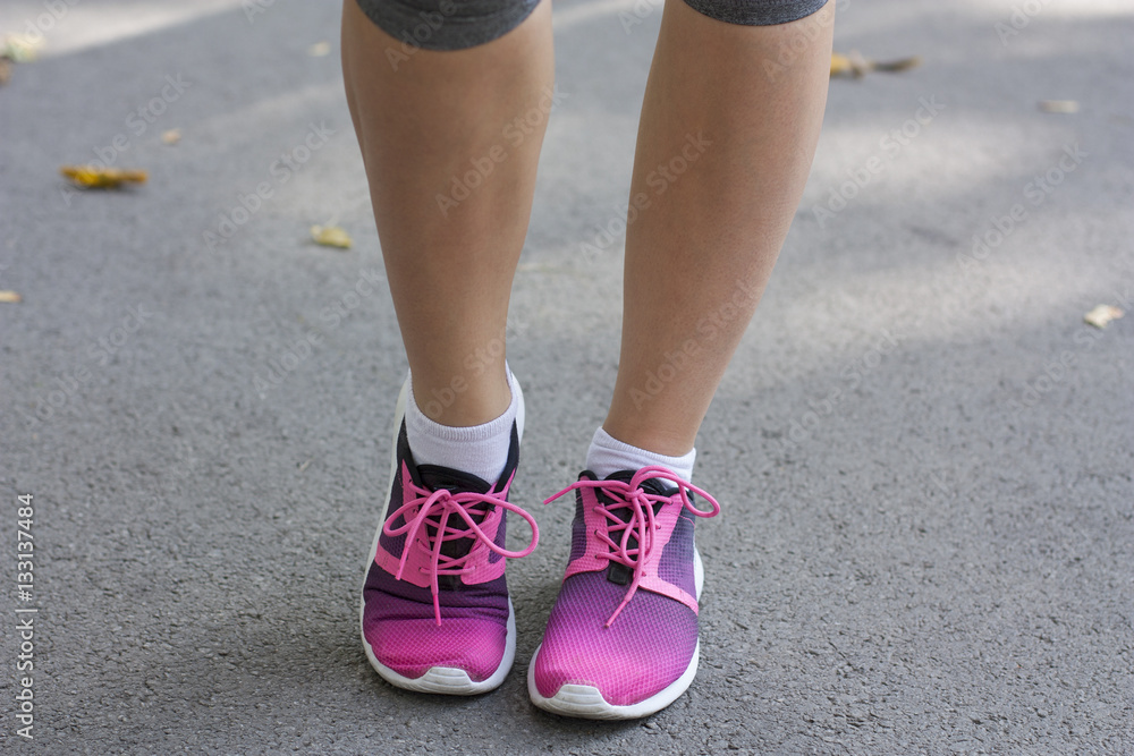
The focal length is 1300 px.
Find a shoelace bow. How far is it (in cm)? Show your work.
Location: (636, 519)
Opposite edges: (607, 626), (666, 469)
Span in the image = √((666 − 607)² + (626 − 469)²) = 168 px
Physical span ≈ 11.0 cm
Depth = focal length × physical span ÷ span in the image = 1300 × 11.0 ÷ 168 = 85.1 cm
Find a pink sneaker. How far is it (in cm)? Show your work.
Location: (441, 575)
Opposite edges: (405, 389), (434, 690)
Span in the image = √((434 − 405)² + (690 − 389)²) = 302 px
Physical span ≈ 19.5 cm
Depth = focal length × physical span ÷ span in the image = 1300 × 19.5 ÷ 302 = 83.9 cm
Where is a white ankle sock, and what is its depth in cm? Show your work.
Location: (463, 440)
Opposite edges: (407, 438), (510, 441)
Span in the image = √((510 − 407)² + (441 − 438)²) = 103 px
Physical span ≈ 6.6 cm
Depth = focal length × physical span ÷ span in the image = 1300 × 6.6 ÷ 103 = 83.3 cm
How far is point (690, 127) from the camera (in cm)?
78.9
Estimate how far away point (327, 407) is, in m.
1.076
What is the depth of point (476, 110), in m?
0.721
